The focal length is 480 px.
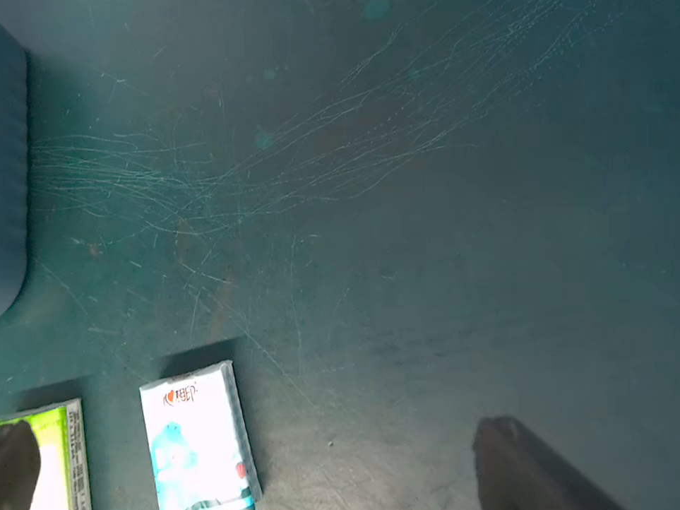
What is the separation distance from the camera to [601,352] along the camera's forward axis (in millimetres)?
304

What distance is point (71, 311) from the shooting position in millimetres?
313

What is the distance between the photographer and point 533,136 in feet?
1.05

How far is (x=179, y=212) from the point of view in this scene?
1.047ft

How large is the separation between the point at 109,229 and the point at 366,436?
0.697ft

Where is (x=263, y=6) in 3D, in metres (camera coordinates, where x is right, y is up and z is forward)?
(-0.058, 0.177, 0.339)

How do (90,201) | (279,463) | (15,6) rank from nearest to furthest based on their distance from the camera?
(279,463), (90,201), (15,6)

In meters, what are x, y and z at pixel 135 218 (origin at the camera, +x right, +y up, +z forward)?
(-0.147, 0.024, 0.319)

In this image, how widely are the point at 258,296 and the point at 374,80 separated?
158mm

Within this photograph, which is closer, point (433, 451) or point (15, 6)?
point (433, 451)

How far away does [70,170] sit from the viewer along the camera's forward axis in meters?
0.33

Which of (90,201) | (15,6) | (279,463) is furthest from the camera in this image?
(15,6)

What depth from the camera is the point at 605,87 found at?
1.062 ft

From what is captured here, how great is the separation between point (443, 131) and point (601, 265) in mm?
113

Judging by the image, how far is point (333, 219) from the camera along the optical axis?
0.32 meters

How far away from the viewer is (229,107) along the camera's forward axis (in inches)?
12.95

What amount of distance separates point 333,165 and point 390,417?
148 millimetres

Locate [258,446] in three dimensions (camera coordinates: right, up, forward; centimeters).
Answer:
(-5.2, -10.6, 30.0)

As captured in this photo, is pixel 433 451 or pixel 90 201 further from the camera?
pixel 90 201

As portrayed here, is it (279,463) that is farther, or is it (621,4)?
(621,4)

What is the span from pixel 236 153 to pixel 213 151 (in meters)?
0.02

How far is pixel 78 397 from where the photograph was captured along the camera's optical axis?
0.31 m

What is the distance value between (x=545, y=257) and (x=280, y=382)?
172mm
